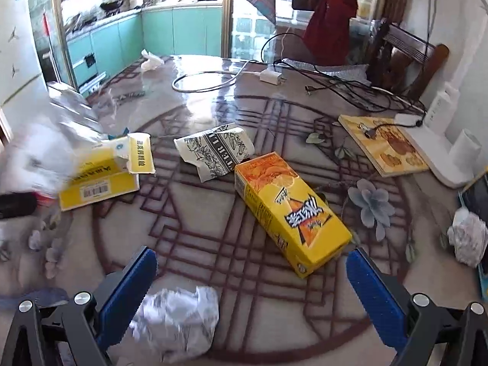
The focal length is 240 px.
Query: Hey, the place where the book seen at 385,145 is: how would the tissue seen at 151,61 have to move to get there, in the camera's left/right, up/down and forward/back? Answer in centimetres.
Result: 49.2 centimetres to the right, then 25.2 centimetres down, then 15.0 centimetres back
Query: With the yellow-white box seen at 106,175 as the goal, is the required motion of the patterned wrapper to the left or to the right in the image?
Result: left
Query: Relative to the book, which way is the yellow juice carton seen at 289,210 in the photo: right or left?
Result: left
Query: With the white charger as reference, answer right or left: where is the tissue in the image?
Result: left
Query: to bring the white charger to the patterned wrapper, closer to camera or farther from camera?
Result: closer
Query: Does moving the tissue to where the yellow juice carton seen at 289,210 is mean moving it farther from the camera or closer to the camera?
Result: closer
Query: Measured from the camera, is the yellow-white box seen at 106,175 farther or closer than the white charger?
Result: closer
